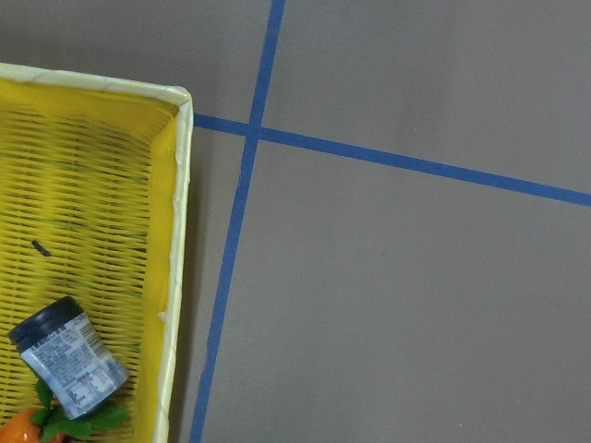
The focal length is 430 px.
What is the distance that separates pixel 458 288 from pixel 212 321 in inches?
8.28

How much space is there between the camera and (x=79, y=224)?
33.2cm

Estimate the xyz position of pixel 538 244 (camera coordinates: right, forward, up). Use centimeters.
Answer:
(21.0, 36.7, -2.1)

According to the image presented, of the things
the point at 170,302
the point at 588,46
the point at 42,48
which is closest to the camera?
the point at 170,302

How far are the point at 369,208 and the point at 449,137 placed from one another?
0.287 feet

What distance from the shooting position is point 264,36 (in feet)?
1.10

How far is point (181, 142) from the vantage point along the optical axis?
26.7 cm

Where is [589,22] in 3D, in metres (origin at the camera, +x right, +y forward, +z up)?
(0.244, 0.351, 0.164)

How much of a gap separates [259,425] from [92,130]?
0.28 m

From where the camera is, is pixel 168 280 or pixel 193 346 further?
pixel 193 346

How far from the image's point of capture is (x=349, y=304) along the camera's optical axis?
0.36 metres

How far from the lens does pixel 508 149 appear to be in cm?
35.7

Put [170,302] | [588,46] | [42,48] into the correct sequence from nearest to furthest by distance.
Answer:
[170,302] < [42,48] < [588,46]

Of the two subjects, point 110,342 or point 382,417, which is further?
point 382,417

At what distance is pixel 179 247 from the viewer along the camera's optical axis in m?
0.27

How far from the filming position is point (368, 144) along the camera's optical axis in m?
0.35

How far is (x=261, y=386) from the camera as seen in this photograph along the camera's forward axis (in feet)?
1.19

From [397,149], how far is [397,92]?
4.6cm

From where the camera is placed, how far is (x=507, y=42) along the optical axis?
1.144ft

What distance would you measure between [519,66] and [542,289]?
0.626 feet

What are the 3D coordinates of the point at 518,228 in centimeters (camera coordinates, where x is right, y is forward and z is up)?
(19.1, 36.4, -0.7)

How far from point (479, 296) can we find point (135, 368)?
0.29 metres

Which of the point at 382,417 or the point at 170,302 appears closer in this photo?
the point at 170,302
